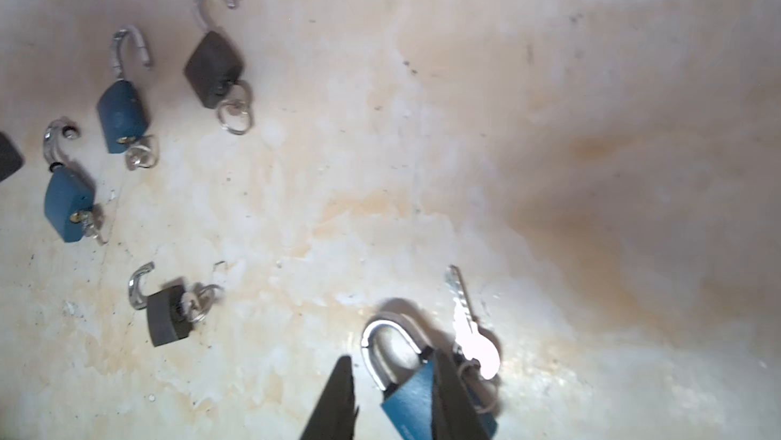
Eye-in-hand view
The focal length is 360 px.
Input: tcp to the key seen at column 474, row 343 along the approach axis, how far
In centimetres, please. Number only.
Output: 4.2
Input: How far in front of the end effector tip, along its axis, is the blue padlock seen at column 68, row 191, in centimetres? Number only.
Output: 18.3
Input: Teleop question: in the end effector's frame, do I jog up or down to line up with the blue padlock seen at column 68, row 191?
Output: down
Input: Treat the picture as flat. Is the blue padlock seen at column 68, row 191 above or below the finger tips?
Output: above
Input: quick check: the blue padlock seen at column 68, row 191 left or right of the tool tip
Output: left
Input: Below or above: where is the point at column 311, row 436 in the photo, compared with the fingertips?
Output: below
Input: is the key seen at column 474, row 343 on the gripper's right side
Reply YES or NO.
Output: YES
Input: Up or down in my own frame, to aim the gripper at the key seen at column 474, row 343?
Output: down
